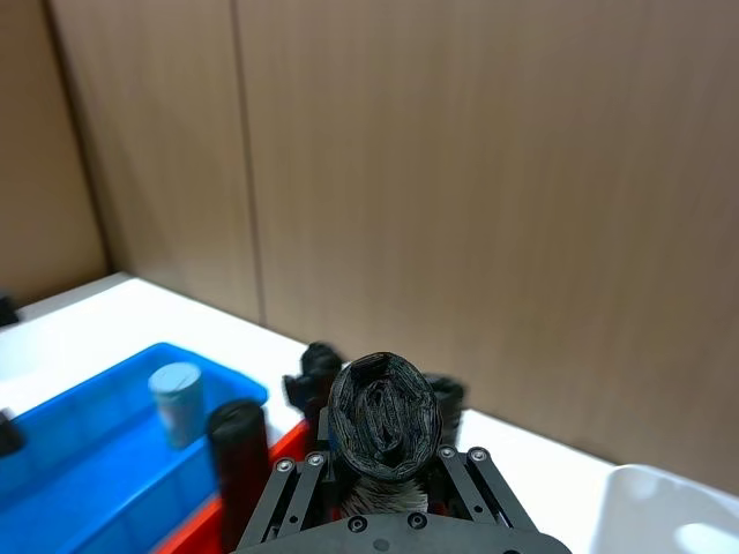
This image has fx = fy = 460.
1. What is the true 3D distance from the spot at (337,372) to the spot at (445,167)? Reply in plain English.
23.4 cm
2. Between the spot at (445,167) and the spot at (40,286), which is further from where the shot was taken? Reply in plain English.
The spot at (40,286), it's more distant.
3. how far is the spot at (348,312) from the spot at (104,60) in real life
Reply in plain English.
~52.6 cm
